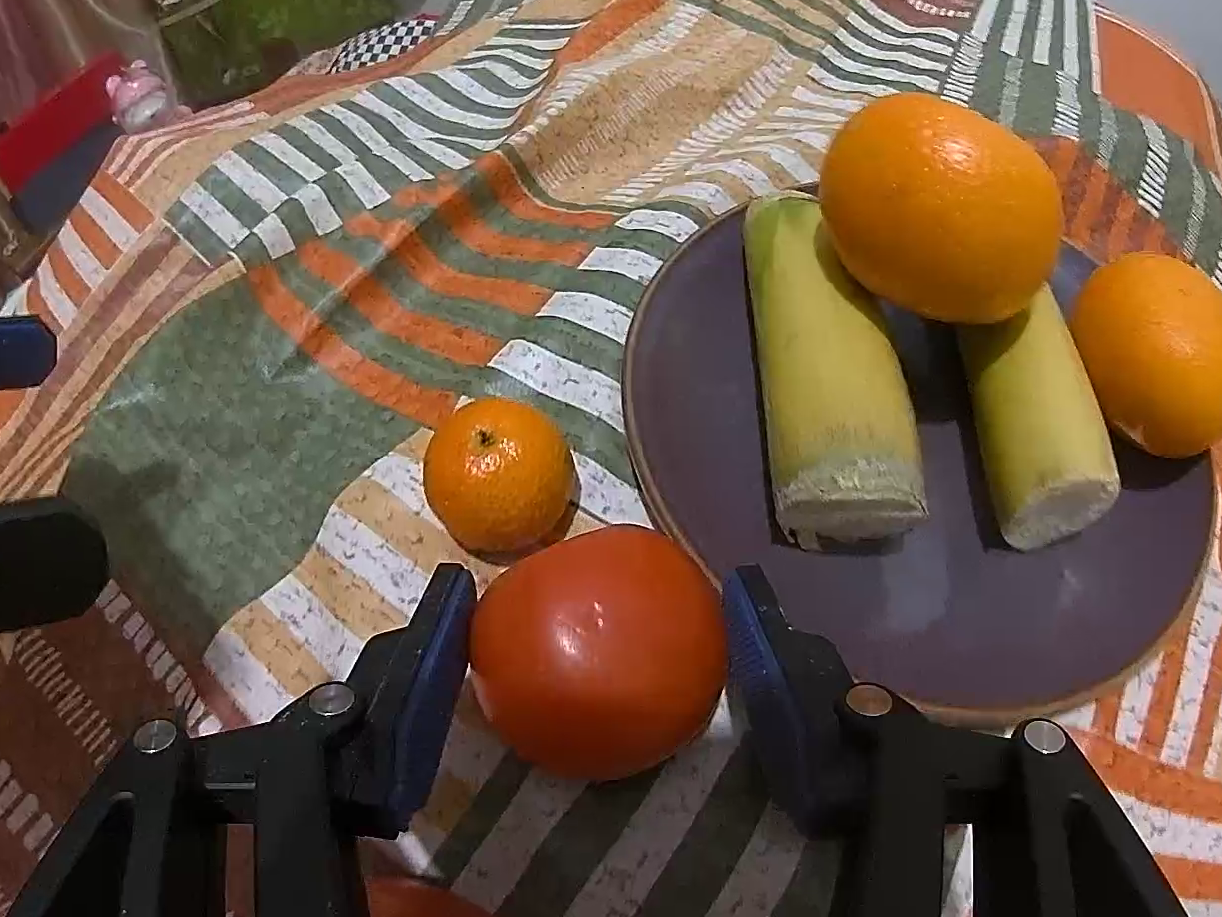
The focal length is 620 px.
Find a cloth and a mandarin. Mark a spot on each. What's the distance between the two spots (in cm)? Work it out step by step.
Cloth: pixel (293, 392), depth ≈ 19.7 cm
Mandarin: pixel (498, 472), depth ≈ 13.9 cm
Offset across the image ≈ 8.6 cm
Depth offset = 19.7 − 13.9 = 5.8 cm
Distance = √(offset across the image² + depth offset²) = √(8.6² + 5.8²) = 10.4 cm
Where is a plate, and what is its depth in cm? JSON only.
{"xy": [941, 629], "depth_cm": 12.4}
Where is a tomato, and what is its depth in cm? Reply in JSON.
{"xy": [601, 651], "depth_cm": 9.7}
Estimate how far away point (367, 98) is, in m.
0.307
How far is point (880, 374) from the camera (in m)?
0.136
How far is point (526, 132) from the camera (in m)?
0.236
